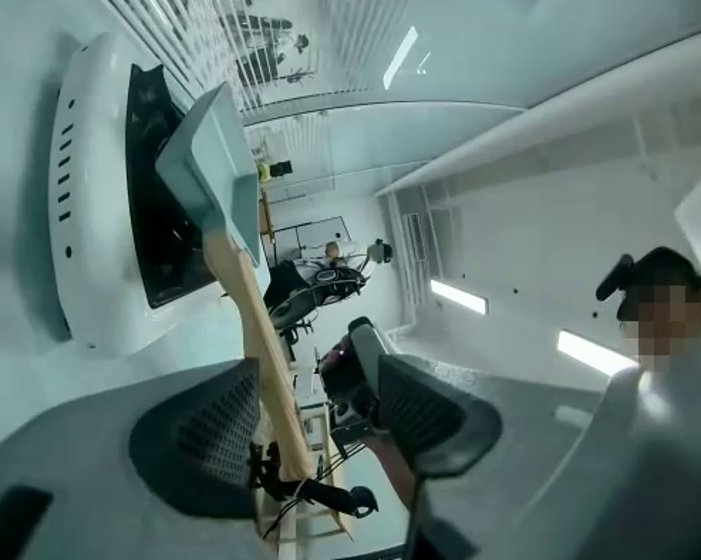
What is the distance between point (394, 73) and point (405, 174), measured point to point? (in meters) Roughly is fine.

2.0 m.

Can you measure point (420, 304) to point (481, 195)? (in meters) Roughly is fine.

2.3 m.

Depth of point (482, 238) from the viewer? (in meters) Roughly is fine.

2.8 m.

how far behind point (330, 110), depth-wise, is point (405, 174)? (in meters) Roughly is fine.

1.7 m.

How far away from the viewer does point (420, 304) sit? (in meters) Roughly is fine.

4.2 m.

